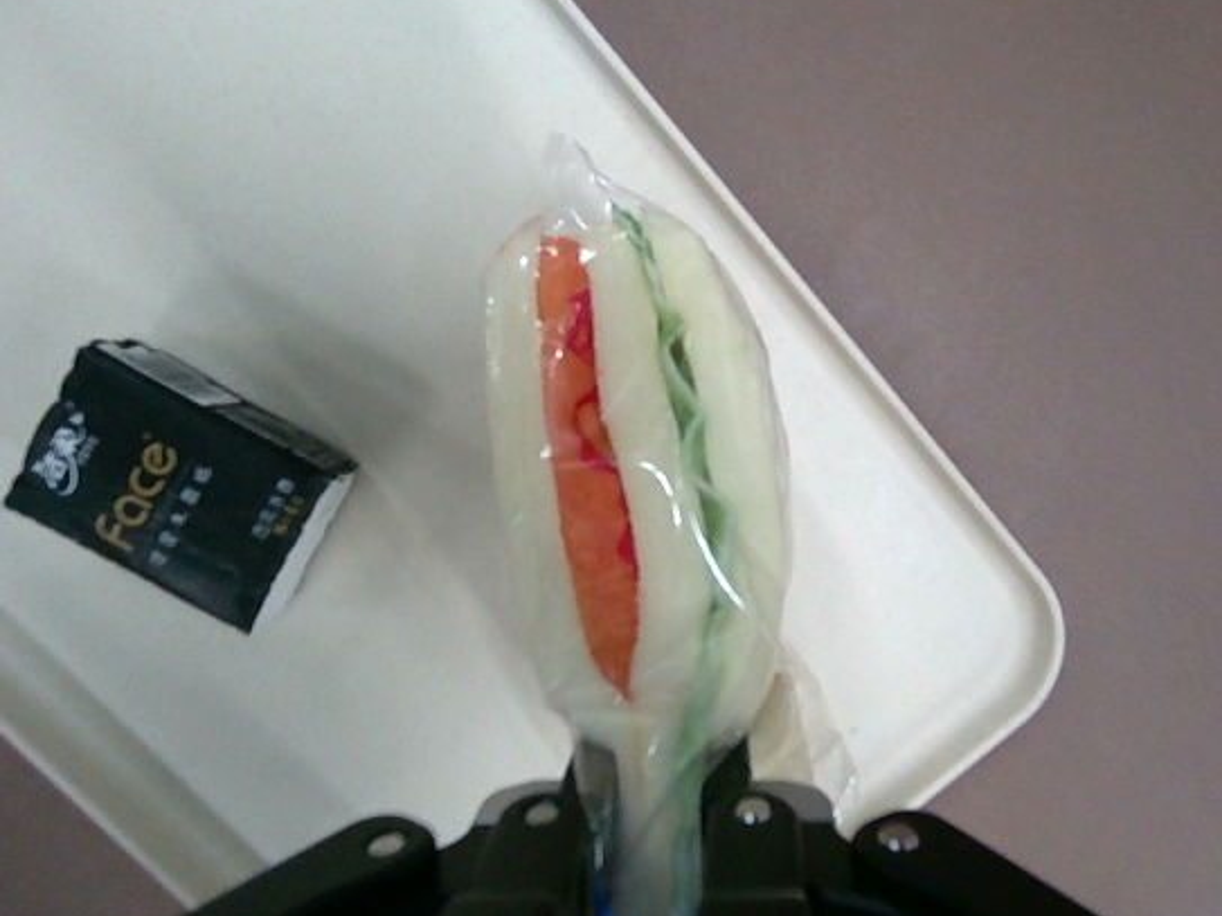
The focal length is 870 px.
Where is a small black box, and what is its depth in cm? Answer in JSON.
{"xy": [183, 512], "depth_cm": 23.3}
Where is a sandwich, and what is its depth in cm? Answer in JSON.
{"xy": [642, 498], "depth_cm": 12.6}
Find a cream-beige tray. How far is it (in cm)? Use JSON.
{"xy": [273, 172], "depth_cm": 25.3}
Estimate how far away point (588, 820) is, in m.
0.114
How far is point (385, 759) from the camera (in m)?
0.275
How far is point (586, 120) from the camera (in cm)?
25.6
